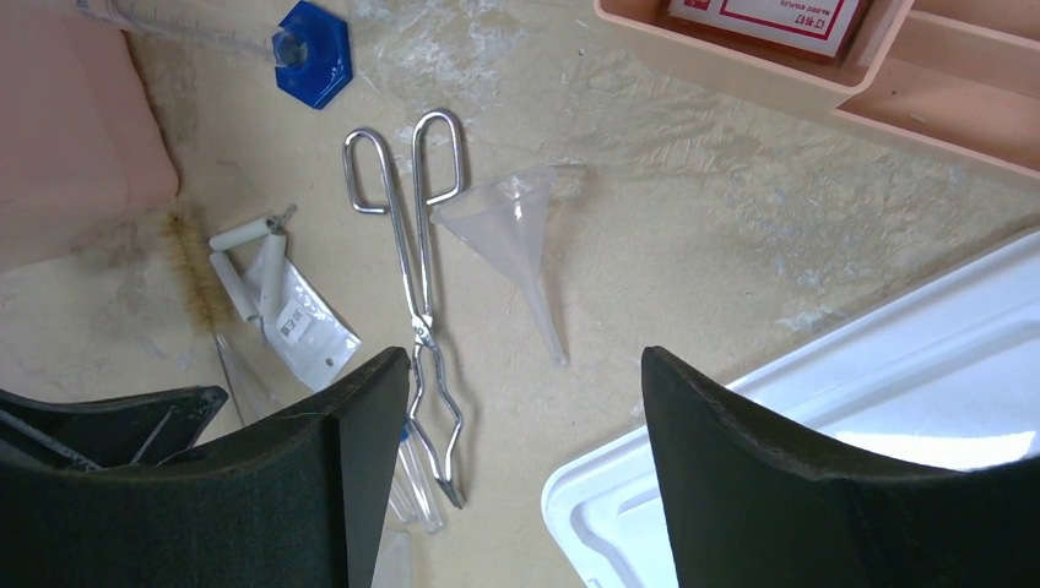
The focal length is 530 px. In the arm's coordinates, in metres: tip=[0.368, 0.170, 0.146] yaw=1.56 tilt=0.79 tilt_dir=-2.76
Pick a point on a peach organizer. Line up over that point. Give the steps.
Peach organizer: at (930, 88)
Spot straight below the gripper: (621, 288)
Offset right in the picture ≈ 0.119 m
Offset up in the picture ≈ 0.085 m
Picture right, in the arm's axes = (cos(yaw), sin(yaw)) = (cos(1.56), sin(1.56)) = (0.011, 1.000)
Picture up, in the arm's axes = (-sin(yaw), cos(yaw)) = (-1.000, 0.011)
Move = offset right × picture right + offset up × picture up = 0.119 × (0.011, 1.000) + 0.085 × (-1.000, 0.011) = (-0.084, 0.120) m
Target = tip + move = (0.368, 0.170) + (-0.084, 0.120) = (0.284, 0.290) m
Length of the move = √((-0.084)² + 0.120²) = 0.146 m
Lined up before moving (within 0.02 m)? 0.146 ≥ 0.02, so no
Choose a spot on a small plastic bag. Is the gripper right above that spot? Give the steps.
Small plastic bag: at (312, 339)
Spot straight below the gripper: (621, 288)
Offset right in the picture ≈ -0.204 m
Offset up in the picture ≈ -0.045 m
Picture right, in the arm's axes = (cos(yaw), sin(yaw)) = (cos(1.56), sin(1.56)) = (0.011, 1.000)
Picture up, in the arm's axes = (-sin(yaw), cos(yaw)) = (-1.000, 0.011)
Move = offset right × picture right + offset up × picture up = -0.204 × (0.011, 1.000) + (-0.045) × (-1.000, 0.011) = (0.043, -0.204) m
Target = tip + move = (0.368, 0.170) + (0.043, -0.204) = (0.411, -0.034) m
Length of the move = √(0.043² + (-0.204)²) = 0.208 m
Lined up (within 0.02 m)? 0.208 ≥ 0.02, so no
